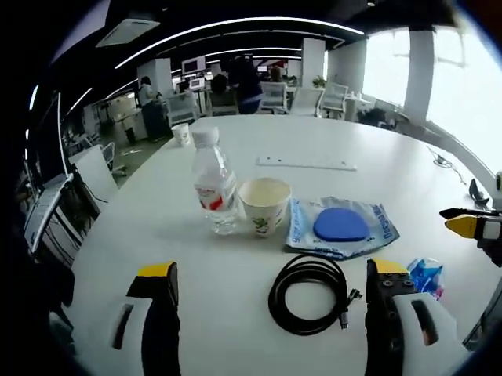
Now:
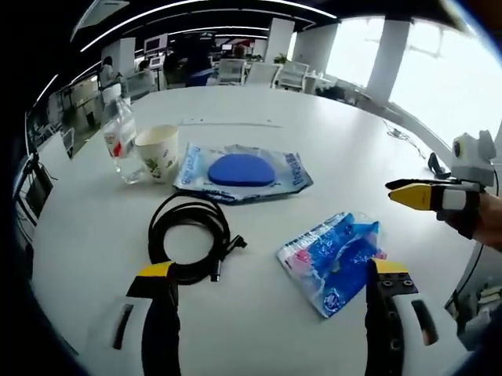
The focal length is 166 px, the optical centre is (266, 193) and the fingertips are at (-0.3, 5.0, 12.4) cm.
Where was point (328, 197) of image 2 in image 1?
[406, 245]
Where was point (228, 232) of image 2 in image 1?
[346, 287]
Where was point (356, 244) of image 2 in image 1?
[427, 285]
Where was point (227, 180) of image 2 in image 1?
[334, 237]
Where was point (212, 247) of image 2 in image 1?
[335, 302]
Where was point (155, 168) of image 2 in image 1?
[263, 226]
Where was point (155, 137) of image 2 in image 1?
[258, 191]
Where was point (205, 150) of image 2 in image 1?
[305, 202]
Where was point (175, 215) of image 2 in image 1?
[294, 275]
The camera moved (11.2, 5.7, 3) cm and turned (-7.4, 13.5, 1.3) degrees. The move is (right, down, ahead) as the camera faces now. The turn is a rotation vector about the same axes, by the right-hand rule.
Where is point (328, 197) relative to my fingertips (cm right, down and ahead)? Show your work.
Same point in image 1: (406, 245)
Lens distortion: too large to triangulate
Depth ≈ 27.4 cm
Right of the camera ≈ 10.7 cm
Down from the camera ≈ 0.8 cm
Offset = (right, down, depth) − fingertips = (10.7, 0.8, 27.4) − (-0.3, 5.0, 12.4) = (11.0, -4.2, 15.0) cm
Between the fingers? no
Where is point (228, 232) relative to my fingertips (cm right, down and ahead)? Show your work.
Same point in image 1: (346, 287)
Lens distortion: too large to triangulate
Depth ≈ 19.4 cm
Right of the camera ≈ -4.6 cm
Down from the camera ≈ 4.8 cm
Offset = (right, down, depth) − fingertips = (-4.6, 4.8, 19.4) − (-0.3, 5.0, 12.4) = (-4.3, -0.2, 7.0) cm
Between the fingers? no
